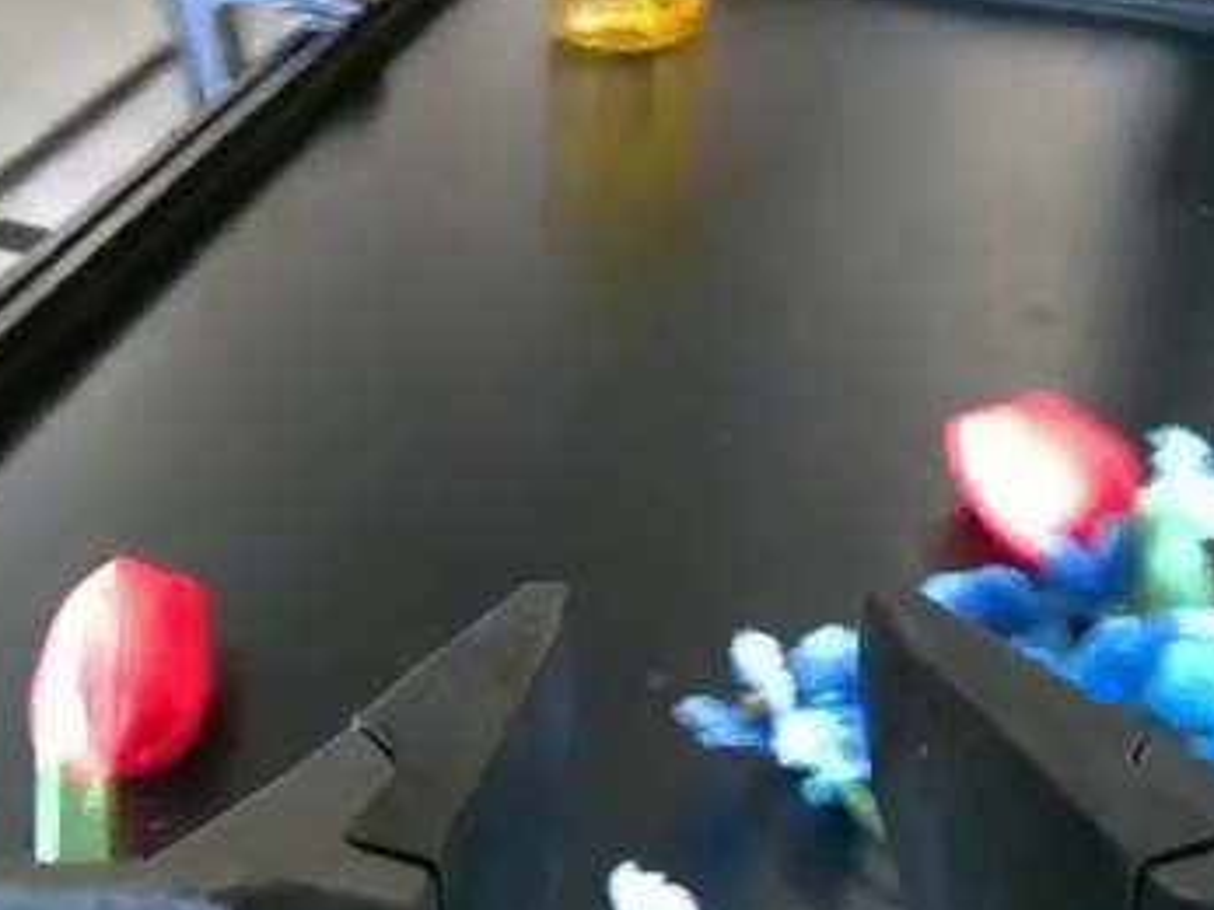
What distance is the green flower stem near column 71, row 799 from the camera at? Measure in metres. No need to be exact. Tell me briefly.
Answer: Close to 0.22 m.
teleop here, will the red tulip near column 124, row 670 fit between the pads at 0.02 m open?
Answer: No.
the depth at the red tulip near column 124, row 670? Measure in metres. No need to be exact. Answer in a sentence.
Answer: The depth is 0.23 m.
